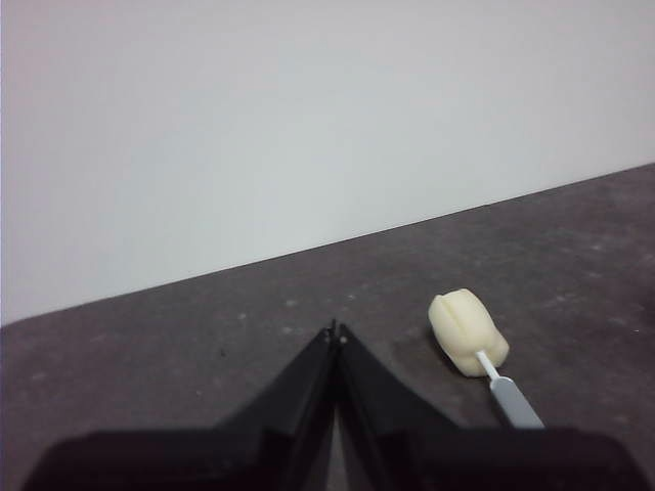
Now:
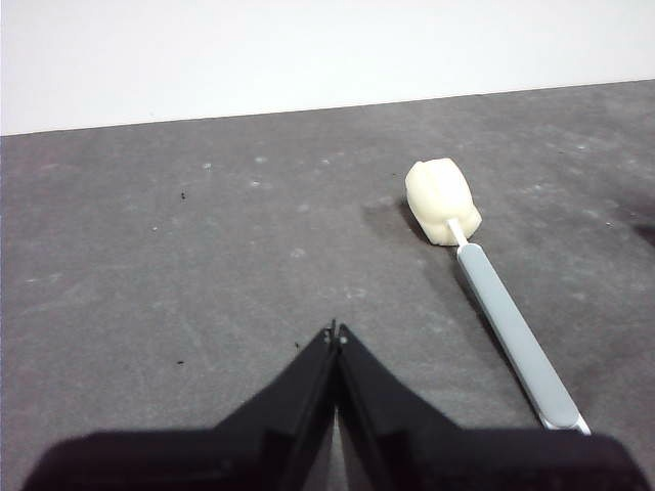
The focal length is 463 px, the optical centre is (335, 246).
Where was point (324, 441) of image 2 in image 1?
on the gripper
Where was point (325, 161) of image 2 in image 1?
[351, 296]
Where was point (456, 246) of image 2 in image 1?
[489, 378]
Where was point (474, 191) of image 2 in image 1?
[498, 312]
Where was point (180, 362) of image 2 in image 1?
out of view
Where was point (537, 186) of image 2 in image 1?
[559, 297]
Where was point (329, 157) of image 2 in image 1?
[353, 291]
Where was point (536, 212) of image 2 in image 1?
[563, 326]
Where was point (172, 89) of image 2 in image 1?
[205, 246]
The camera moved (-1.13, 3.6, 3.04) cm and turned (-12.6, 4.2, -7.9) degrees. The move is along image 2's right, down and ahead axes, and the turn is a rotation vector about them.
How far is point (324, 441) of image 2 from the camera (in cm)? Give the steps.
Same point in image 1: it moves with the camera, so can't triangulate
Estimated depth: about 11.1 cm
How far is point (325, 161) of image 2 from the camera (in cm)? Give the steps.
Same point in image 1: (351, 296)
Lens distortion: small
With the camera's turn undone = (351, 296) rotated by (12.6, -4.2, 7.9) degrees = (317, 193)
Disparity in y = 193 - 161 = 32 px
Pixels from centre = 193 - 246 = -53 px
Depth = (focal length * move down - pixels from centre * move ahead) / disparity = (463 * 3.6 - (-53) * 3.04) / 32 = (1666.8 - (-161.12)) / 32 = 1827.92 / 32 = 57.1 cm
